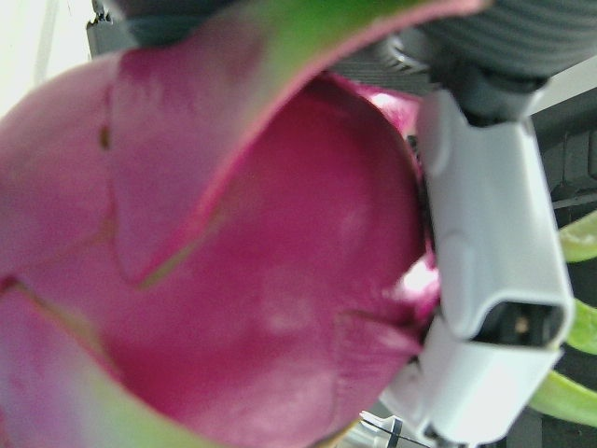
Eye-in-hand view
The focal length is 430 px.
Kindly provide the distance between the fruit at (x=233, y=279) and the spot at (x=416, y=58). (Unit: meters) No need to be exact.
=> 0.06 m
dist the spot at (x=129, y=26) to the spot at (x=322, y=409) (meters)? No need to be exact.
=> 0.10 m
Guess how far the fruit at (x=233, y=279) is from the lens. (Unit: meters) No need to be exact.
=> 0.09 m
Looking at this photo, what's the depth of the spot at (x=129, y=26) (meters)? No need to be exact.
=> 0.10 m
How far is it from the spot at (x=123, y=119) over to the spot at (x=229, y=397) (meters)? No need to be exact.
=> 0.07 m
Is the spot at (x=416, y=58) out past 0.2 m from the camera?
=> no
